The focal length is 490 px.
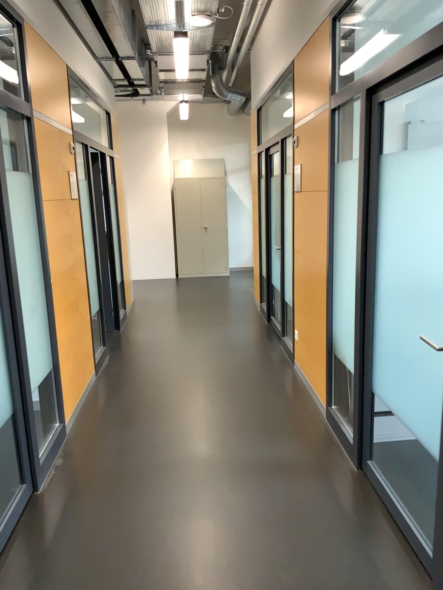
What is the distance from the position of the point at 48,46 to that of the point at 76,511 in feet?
9.71

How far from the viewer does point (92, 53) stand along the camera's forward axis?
479 cm

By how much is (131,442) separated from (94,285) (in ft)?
6.10

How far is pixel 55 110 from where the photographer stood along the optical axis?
3.29m

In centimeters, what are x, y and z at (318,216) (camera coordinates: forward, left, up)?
(358, -72, 53)

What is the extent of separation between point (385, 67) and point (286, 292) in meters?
2.84

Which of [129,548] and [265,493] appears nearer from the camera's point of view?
[129,548]

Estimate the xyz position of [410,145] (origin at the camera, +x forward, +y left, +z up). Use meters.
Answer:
(3.61, -1.40, 1.06)

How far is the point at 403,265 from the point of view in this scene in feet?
7.14

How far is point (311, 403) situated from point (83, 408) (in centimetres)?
173

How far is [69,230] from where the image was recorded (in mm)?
3512

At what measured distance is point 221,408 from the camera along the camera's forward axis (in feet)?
12.1

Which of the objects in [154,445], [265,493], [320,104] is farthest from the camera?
[320,104]

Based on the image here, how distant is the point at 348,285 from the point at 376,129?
1017mm

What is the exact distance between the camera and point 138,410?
368cm

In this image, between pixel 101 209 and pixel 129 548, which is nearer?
pixel 129 548

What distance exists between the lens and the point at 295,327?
4266mm

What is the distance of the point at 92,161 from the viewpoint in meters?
4.72

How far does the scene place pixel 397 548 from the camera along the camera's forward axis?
7.19 ft

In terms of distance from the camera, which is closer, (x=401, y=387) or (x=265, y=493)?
(x=401, y=387)

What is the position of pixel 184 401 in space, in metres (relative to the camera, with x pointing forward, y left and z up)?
(3.81, 0.28, -0.88)

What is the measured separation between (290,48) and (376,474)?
3.51m

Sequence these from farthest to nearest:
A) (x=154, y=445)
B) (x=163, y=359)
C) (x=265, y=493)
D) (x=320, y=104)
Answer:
(x=163, y=359) > (x=320, y=104) > (x=154, y=445) > (x=265, y=493)
